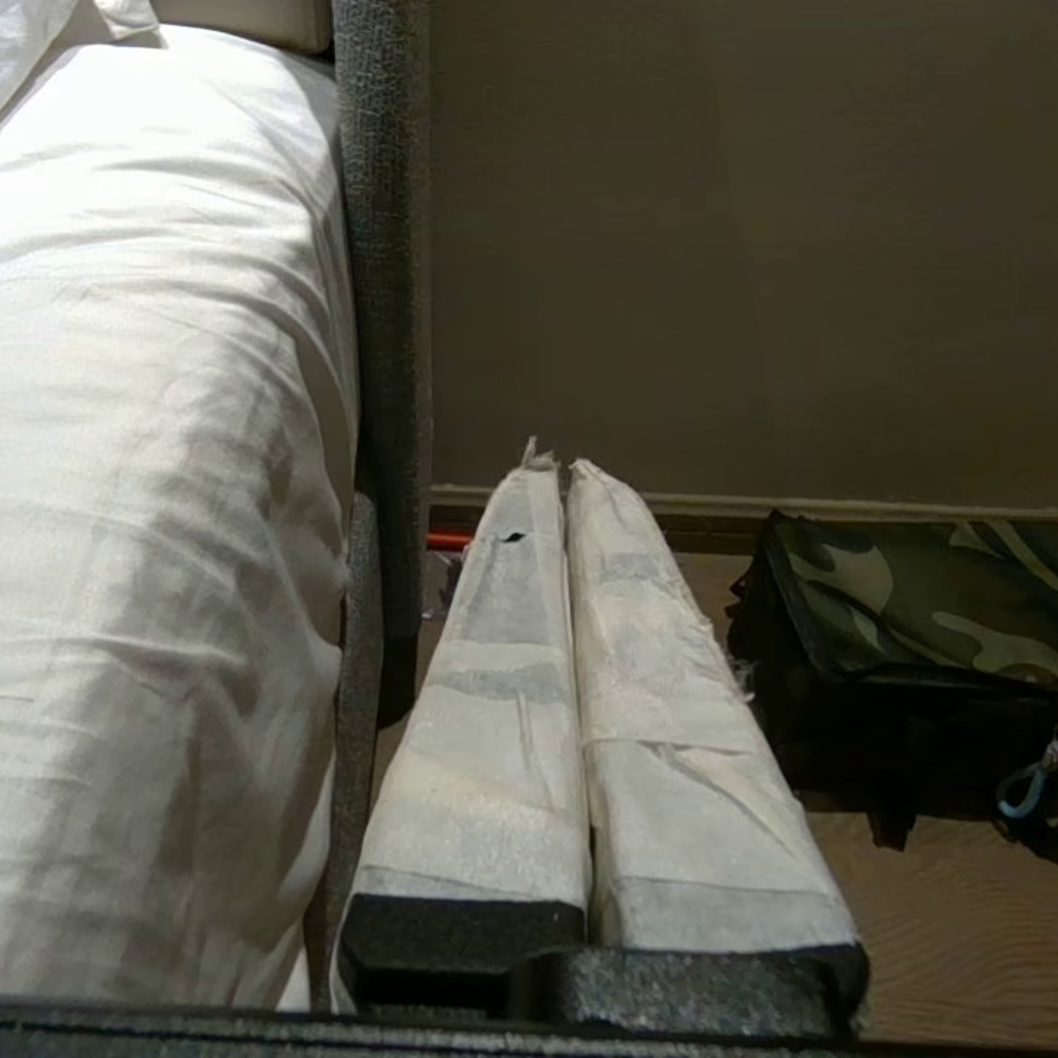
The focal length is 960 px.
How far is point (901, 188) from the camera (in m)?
0.811
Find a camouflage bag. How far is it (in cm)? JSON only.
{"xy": [948, 644], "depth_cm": 77.8}
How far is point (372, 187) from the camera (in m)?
0.546
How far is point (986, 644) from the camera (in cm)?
78.1
